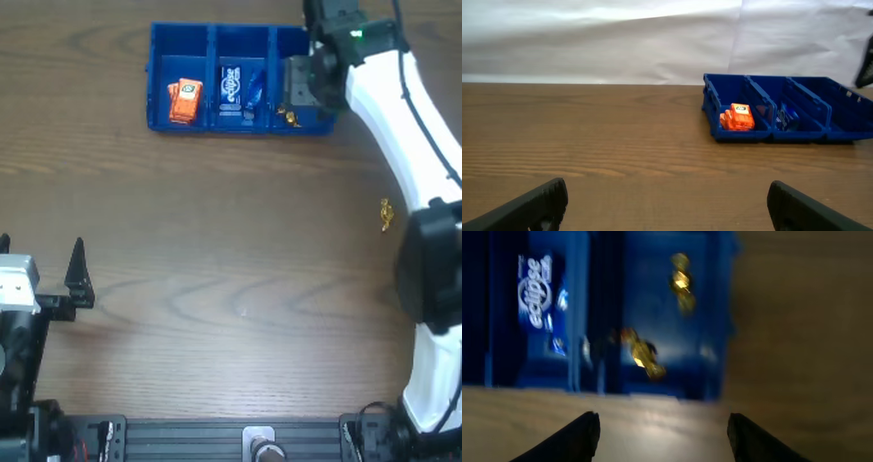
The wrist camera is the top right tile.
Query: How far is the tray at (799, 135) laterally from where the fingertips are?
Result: 23.3 centimeters right.
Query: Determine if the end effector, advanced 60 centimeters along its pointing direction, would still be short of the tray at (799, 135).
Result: No.
